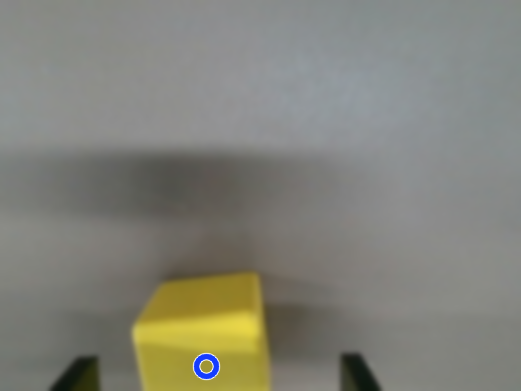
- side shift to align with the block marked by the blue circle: Left 0.005m.
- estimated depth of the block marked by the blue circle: 0.156m.
